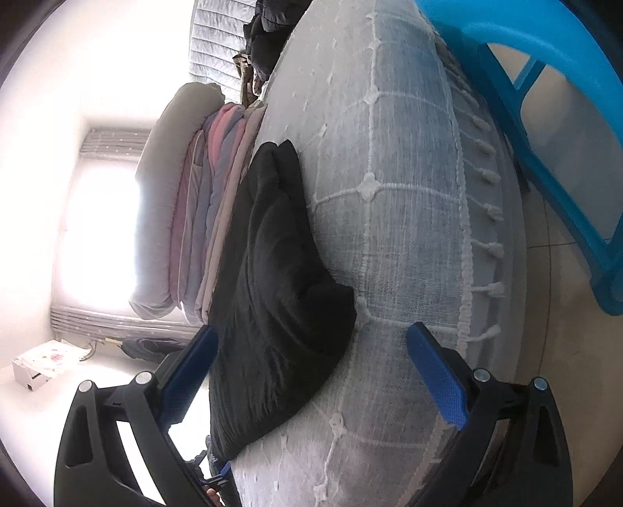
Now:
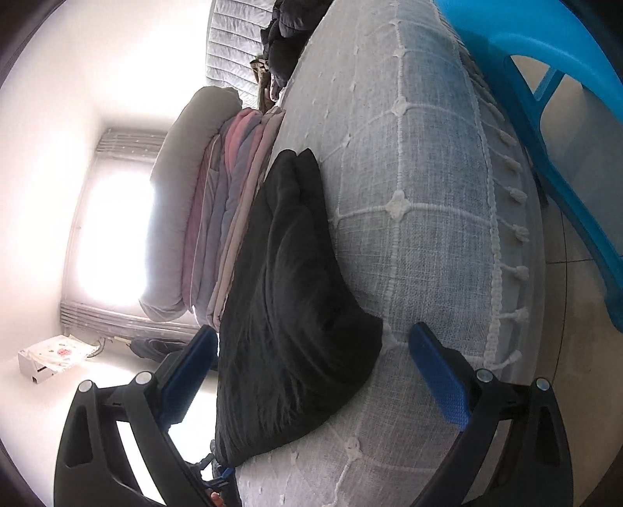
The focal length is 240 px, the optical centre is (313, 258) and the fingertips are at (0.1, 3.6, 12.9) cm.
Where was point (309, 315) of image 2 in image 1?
[285, 284]
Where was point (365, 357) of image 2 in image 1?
[340, 327]
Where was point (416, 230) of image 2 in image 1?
[386, 208]
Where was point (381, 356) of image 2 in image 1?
[358, 330]
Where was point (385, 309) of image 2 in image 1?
[361, 284]
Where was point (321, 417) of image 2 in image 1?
[304, 392]
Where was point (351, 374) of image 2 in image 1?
[327, 343]
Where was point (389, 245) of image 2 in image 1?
[362, 224]
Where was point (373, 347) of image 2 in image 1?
[347, 318]
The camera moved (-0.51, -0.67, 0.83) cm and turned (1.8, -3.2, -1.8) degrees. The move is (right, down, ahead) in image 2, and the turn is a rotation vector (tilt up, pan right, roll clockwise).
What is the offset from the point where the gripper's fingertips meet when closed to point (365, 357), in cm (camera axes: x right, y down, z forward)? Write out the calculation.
Match in image 1: (340, 327)
Lens distortion: too large to triangulate
Depth by eye ~ 11.8 cm
Right of the camera ~ 2.7 cm
Down from the camera ~ 5.2 cm
From the fingertips = (right, down, depth) - fingertips = (2.7, 5.2, 11.8) - (0.1, 3.6, 12.9) = (2.6, 1.6, -1.1) cm
Would the fingertips close on that exact spot? maybe
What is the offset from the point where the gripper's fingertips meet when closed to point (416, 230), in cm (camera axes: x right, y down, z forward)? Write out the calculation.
Match in image 1: (386, 208)
Lens distortion: too large to triangulate
Depth by eye ~ 11.5 cm
Right of the camera ~ 5.3 cm
Down from the camera ~ -1.5 cm
From the fingertips = (right, down, depth) - fingertips = (5.3, -1.5, 11.5) - (0.1, 3.6, 12.9) = (5.2, -5.1, -1.4) cm
Would the fingertips close on that exact spot? no
